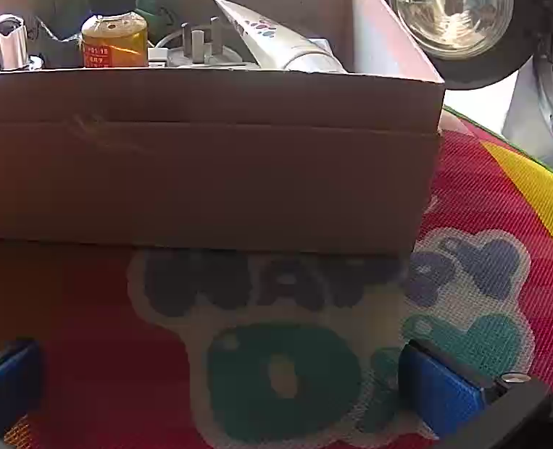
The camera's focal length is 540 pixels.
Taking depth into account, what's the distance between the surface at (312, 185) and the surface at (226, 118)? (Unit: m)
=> 0.036 meters
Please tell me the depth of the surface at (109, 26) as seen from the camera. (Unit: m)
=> 0.214 meters
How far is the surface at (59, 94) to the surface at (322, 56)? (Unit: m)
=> 0.104 meters
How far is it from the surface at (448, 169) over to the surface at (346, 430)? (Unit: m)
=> 0.150 meters
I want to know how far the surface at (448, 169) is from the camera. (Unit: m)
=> 0.250 meters
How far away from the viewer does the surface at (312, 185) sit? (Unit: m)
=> 0.177 meters
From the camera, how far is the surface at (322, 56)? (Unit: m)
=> 0.208 meters
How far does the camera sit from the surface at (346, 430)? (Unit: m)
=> 0.142 meters
